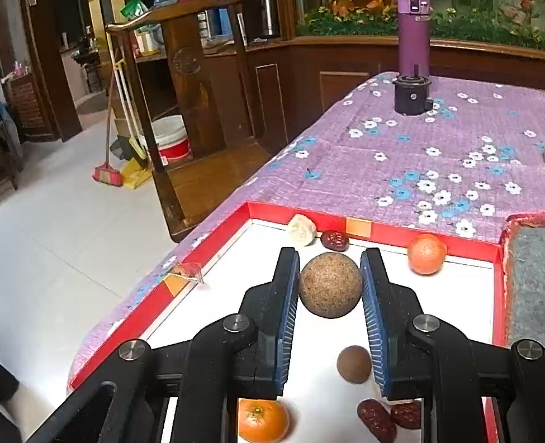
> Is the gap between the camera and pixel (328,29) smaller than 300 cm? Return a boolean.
true
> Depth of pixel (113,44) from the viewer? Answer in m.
about 1.769 m
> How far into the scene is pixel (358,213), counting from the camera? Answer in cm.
about 37.5 cm
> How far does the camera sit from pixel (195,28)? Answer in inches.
about 38.4 in
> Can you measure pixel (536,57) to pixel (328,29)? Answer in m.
about 0.928 m
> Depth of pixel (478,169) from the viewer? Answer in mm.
about 396 mm
